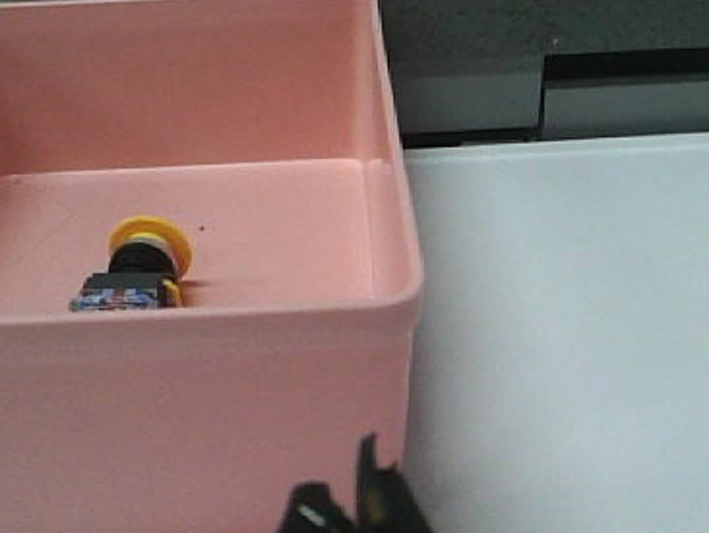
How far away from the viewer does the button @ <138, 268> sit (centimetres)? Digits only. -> 42.0
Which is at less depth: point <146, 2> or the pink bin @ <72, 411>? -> pink bin @ <72, 411>
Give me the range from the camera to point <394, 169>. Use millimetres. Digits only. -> 330
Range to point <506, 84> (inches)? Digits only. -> 22.9
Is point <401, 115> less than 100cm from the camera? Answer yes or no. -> yes
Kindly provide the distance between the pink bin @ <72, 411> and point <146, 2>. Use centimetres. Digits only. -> 30.7
